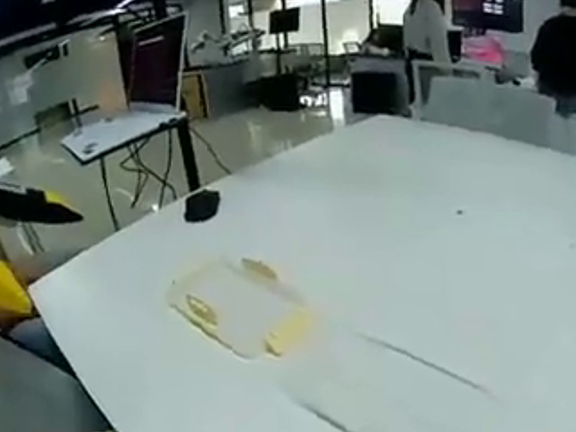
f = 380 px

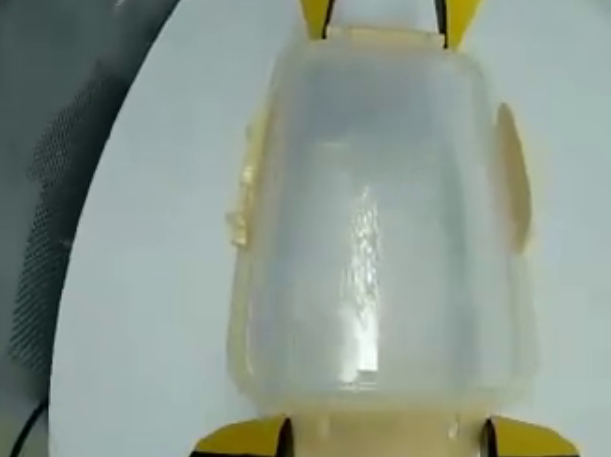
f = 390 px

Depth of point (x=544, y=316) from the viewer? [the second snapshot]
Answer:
Estimated at 19.7 cm.
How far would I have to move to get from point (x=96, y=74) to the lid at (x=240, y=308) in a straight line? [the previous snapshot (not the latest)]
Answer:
I get 632.0 cm.
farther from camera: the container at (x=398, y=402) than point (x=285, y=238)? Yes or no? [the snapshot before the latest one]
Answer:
No.
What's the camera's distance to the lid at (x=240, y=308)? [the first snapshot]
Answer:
The lid at (x=240, y=308) sits about 44.9 cm away.
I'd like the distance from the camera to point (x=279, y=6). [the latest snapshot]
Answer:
Approximately 33.3 cm.
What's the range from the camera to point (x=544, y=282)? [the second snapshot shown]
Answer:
Close to 20.5 cm.
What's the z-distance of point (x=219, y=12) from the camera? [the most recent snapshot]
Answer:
33.6 cm or so.
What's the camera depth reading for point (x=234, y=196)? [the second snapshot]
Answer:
It's 24.3 cm away.
